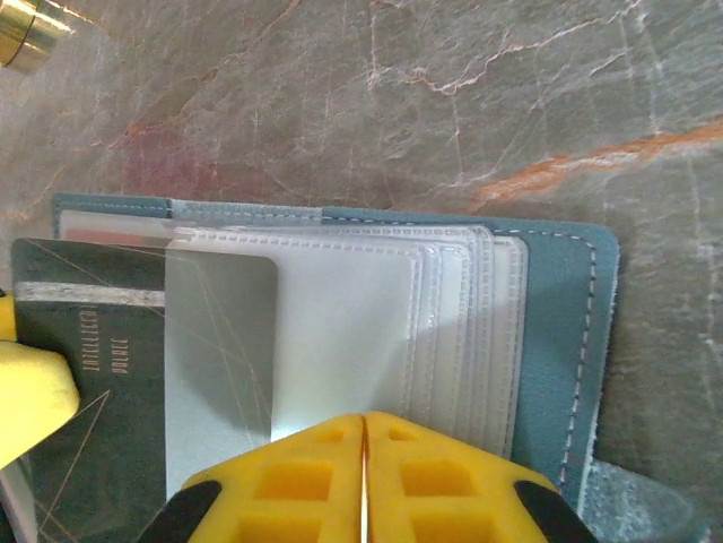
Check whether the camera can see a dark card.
yes

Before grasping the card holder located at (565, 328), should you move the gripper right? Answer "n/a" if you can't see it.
yes

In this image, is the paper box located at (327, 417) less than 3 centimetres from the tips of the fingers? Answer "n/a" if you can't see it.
n/a

